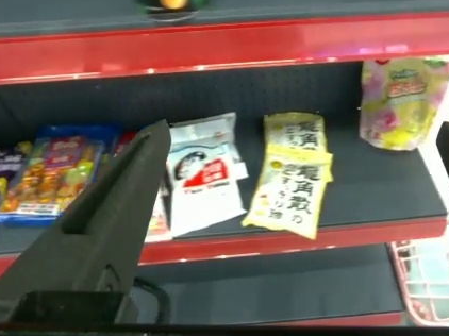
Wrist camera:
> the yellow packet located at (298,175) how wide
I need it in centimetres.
12.2 cm
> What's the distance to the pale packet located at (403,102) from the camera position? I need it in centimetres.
Approximately 70.7 cm.
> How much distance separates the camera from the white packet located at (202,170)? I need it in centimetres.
It's about 68.1 cm away.
